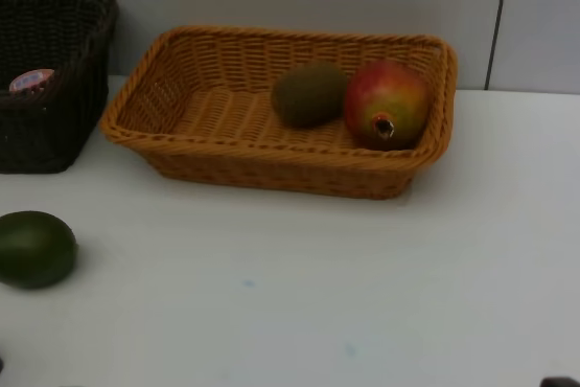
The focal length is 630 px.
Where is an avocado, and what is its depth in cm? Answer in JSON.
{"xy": [25, 250], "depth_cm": 48.4}
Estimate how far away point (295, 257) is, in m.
0.517
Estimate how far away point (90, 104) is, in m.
0.626
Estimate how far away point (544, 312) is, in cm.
45.9
